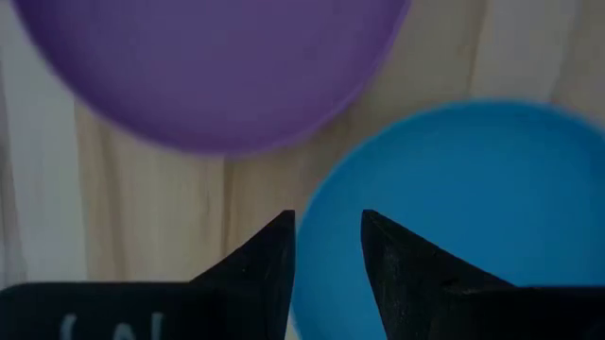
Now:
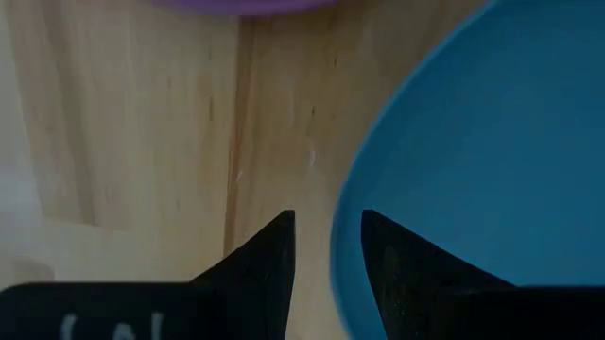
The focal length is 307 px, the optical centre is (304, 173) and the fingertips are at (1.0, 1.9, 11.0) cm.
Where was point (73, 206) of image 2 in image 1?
[109, 265]
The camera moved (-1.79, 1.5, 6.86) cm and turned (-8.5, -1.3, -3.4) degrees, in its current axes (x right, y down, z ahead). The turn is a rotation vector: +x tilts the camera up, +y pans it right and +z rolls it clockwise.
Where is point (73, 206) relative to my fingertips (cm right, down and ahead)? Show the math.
In image 1: (109, 265)
Lens distortion: small
Without the rotation = (109, 265) rotated by (8.5, 1.3, 3.4) degrees = (121, 205)
Parallax in x = 121 - 73 = 48 px
Pixels from centre = 121 - 304 = -183 px
Depth = (focal length * move right - pixels from centre * move ahead) / parallax = (307 * (-1.79) - (-183) * 6.86) / 48 = (-549.53 - (-1255.38)) / 48 = 705.85 / 48 = 14.7 cm
Right of the camera ~ -11.2 cm
Down from the camera ~ 1.6 cm
From the fingertips = (right, down, depth) - fingertips = (-11.2, 1.6, 14.7) - (1.0, 1.9, 11.0) = (-12.2, -0.3, 3.7) cm
Would closing now pinch that exact spot? no
